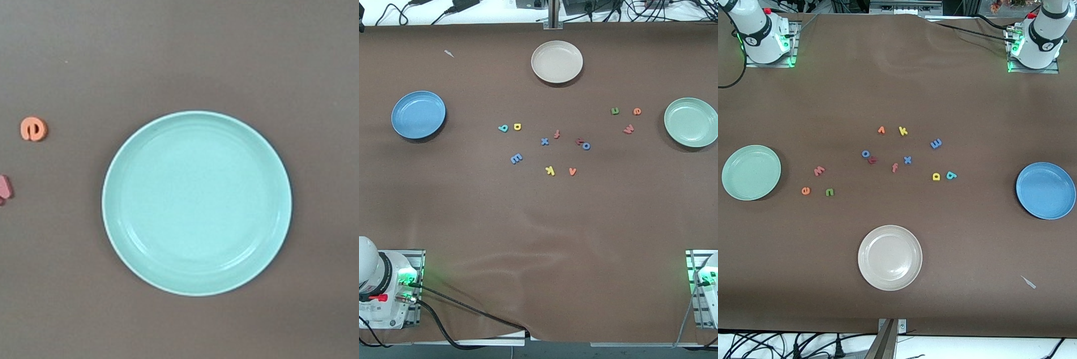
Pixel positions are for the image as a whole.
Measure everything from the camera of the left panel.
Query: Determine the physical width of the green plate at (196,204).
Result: 199 mm.
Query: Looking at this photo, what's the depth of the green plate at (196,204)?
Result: 552 mm.
